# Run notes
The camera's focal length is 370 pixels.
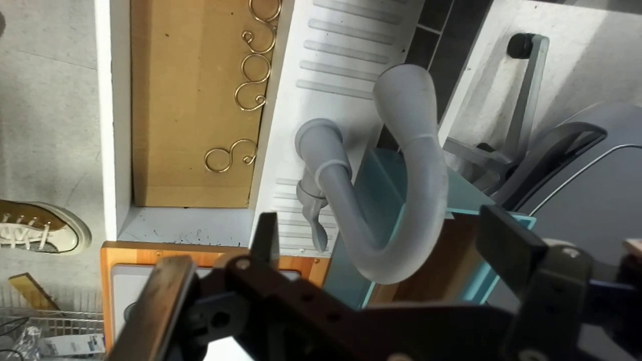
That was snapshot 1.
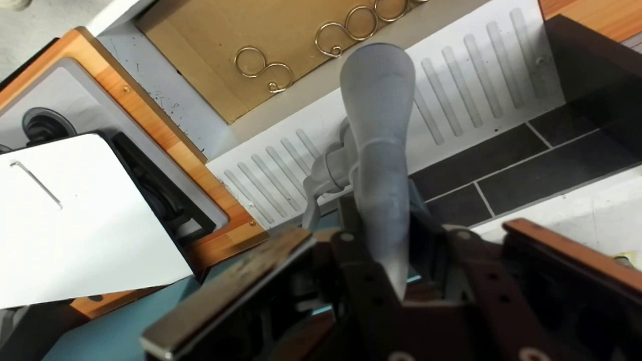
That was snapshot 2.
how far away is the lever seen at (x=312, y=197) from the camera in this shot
31.1 cm.

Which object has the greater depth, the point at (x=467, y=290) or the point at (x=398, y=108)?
The point at (x=398, y=108).

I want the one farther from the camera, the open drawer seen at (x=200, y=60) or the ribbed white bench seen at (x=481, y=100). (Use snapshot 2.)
The open drawer.

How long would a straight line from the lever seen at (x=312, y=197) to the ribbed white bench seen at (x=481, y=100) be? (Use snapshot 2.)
18.0 cm.

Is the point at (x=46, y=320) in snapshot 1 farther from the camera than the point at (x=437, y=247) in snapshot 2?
Yes.

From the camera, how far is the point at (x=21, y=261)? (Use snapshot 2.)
42.9 cm.

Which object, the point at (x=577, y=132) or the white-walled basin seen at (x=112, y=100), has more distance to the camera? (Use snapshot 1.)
The point at (x=577, y=132).

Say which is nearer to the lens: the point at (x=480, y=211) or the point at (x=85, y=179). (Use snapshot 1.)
The point at (x=480, y=211).

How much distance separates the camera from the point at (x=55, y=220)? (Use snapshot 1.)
72.0 cm.

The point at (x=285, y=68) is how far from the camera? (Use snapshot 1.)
35.1 cm.

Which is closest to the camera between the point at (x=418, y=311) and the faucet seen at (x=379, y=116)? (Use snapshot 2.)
The point at (x=418, y=311).

